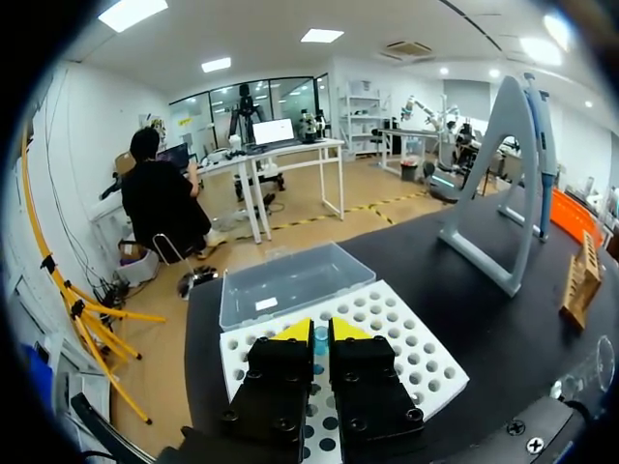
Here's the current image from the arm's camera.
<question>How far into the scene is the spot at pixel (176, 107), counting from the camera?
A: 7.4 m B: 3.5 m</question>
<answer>B: 3.5 m</answer>
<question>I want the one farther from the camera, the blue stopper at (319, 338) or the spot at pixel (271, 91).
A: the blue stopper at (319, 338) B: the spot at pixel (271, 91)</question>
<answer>B: the spot at pixel (271, 91)</answer>
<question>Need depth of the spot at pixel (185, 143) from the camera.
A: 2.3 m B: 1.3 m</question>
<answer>B: 1.3 m</answer>
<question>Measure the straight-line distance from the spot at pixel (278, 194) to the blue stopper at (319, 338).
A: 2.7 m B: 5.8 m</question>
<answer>A: 2.7 m</answer>
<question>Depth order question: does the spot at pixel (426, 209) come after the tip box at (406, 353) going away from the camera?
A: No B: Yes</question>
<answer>B: Yes</answer>
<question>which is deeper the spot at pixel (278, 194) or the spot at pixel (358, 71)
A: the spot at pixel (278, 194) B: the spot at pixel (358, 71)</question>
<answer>B: the spot at pixel (358, 71)</answer>
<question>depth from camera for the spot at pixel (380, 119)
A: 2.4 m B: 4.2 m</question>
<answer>B: 4.2 m</answer>
